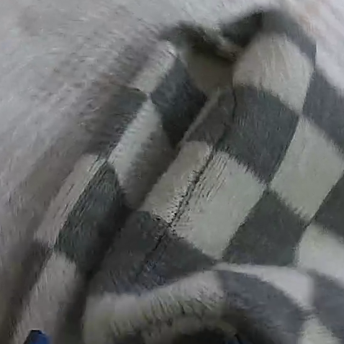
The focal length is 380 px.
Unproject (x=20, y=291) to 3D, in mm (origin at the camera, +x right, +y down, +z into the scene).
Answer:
(-76, 58, 174)

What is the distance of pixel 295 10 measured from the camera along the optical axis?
1.151 ft

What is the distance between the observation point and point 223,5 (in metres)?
0.293

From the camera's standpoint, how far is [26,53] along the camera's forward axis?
0.213m

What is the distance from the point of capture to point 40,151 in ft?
0.656

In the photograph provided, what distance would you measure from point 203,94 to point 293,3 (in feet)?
0.639

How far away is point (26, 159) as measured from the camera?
0.195 m

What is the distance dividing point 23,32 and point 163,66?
90 millimetres

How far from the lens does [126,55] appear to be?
0.780 ft

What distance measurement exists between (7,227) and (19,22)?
0.432 feet

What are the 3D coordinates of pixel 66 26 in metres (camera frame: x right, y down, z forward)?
(-0.065, -0.096, 0.228)

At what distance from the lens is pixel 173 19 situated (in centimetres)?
26.2

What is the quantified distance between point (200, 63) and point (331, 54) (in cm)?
17.9

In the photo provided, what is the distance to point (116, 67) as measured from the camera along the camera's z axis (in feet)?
0.763
